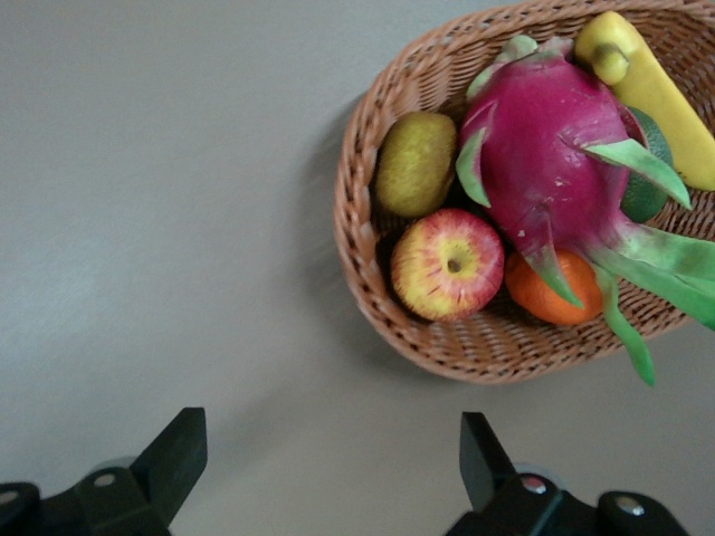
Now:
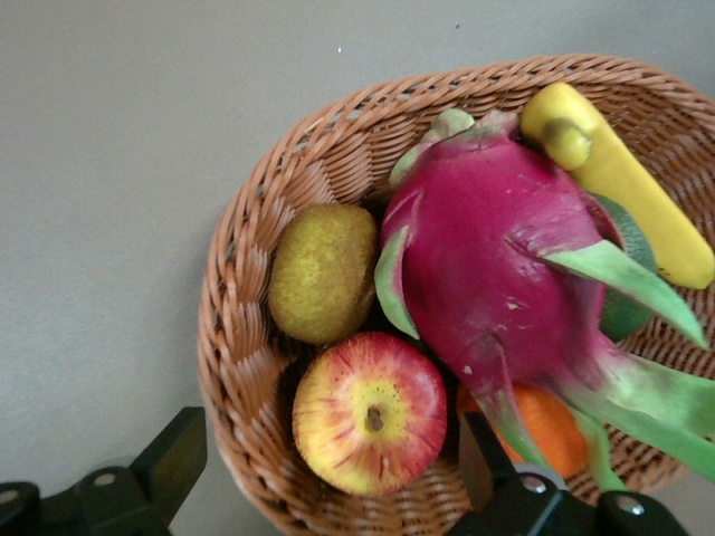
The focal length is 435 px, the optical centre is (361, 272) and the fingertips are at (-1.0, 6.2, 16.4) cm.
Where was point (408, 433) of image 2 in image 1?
[478, 275]
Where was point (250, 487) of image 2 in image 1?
[368, 308]
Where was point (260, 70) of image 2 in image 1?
out of view
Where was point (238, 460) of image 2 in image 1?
[361, 290]
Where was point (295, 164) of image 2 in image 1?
[403, 80]
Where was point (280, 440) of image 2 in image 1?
[383, 283]
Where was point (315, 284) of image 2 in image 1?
[416, 170]
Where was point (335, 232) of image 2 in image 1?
[431, 132]
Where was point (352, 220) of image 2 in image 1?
[442, 123]
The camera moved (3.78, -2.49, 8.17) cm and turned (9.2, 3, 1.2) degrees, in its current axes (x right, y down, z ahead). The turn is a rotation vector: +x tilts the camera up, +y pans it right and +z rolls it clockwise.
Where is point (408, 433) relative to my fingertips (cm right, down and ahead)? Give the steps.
Match in image 1: (478, 275)
Lens distortion: small
With the camera's turn undone = (478, 275) rotated by (-9.2, -3, -1.2) degrees = (456, 343)
Shift in y = 343 - 433 = -90 px
Pixels from centre = 343 - 272 = 71 px
Depth = (focal length × move down - pixels from centre × move ahead) / shift = (435 × (-2.49) - 71 × 8.17) / (-90) = (-1083.15 - 580.07) / (-90) = -1663.22 / (-90) = 18.5 cm
Right of the camera = (x - centre x) × depth / focal length = (408 - 361) × 18.5 / 435 = 2.0 cm
Down from the camera = (y - centre y) × depth / focal length = (433 - 272) × 18.5 / 435 = 6.8 cm
Offset = (right, down, depth) - fingertips = (2.0, 6.8, 18.5) - (-1.0, 6.2, 16.4) = (3.0, 0.6, 2.1) cm
Between the fingers? no
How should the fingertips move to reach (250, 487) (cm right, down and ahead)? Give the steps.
Match in image 1: (368, 308)
Lens distortion: small
With the camera's turn undone = (368, 308) rotated by (-9.2, -3, -1.2) degrees = (347, 380)
Shift in y = 380 - 487 = -107 px
Pixels from centre = 380 - 272 = 108 px
Depth = (focal length × move down - pixels from centre × move ahead) / shift = (435 × (-2.49) - 108 × 8.17) / (-107) = (-1083.15 - 882.36) / (-107) = -1965.51 / (-107) = 18.4 cm
Right of the camera = (x - centre x) × depth / focal length = (250 - 361) × 18.4 / 435 = -4.7 cm
Down from the camera = (y - centre y) × depth / focal length = (487 - 272) × 18.4 / 435 = 9.1 cm
Offset = (right, down, depth) - fingertips = (-4.7, 9.1, 18.4) - (-1.0, 6.2, 16.4) = (-3.7, 2.9, 2.0) cm
Between the fingers? no
